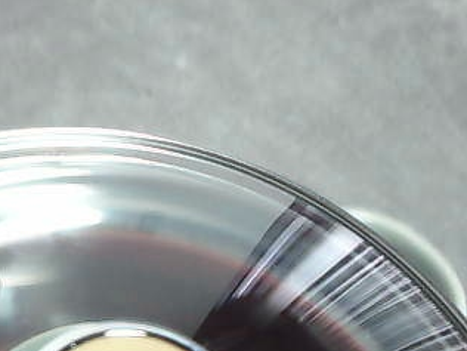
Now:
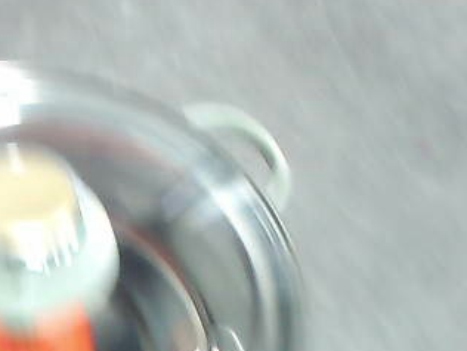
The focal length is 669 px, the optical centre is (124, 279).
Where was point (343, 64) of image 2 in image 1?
[449, 125]
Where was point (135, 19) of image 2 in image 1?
[193, 75]
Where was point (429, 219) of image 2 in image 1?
out of view
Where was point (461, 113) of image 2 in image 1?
out of view
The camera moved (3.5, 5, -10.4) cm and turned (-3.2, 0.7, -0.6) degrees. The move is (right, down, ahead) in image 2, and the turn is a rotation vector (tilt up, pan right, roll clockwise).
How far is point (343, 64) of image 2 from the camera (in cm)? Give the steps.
Match in image 1: (449, 125)
Lens distortion: small
With the camera's turn undone = (449, 125) rotated by (3.2, -0.7, 0.6) degrees = (445, 90)
Shift in x = 445 − 343 = 102 px
Pixels from centre = 445 − 124 = 321 px
Depth = (focal length × move right − pixels from centre × move ahead) ÷ shift = (669 × 3.5 − 321 × (-10.4)) ÷ 102 = (2341.5 − (-3338.4)) ÷ 102 = 5679.9 ÷ 102 = 55.7 cm
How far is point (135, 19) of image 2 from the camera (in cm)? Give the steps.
Match in image 1: (193, 75)
Lens distortion: small
With the camera's turn undone = (193, 75) rotated by (3.2, -0.7, 0.6) degrees = (188, 34)
Shift in x = 188 − 135 = 53 px
Pixels from centre = 188 − 124 = 64 px
Depth = (focal length × move right − pixels from centre × move ahead) ÷ shift = (669 × 3.5 − 64 × (-10.4)) ÷ 53 = (2341.5 − (-665.6)) ÷ 53 = 3007.1 ÷ 53 = 56.7 cm
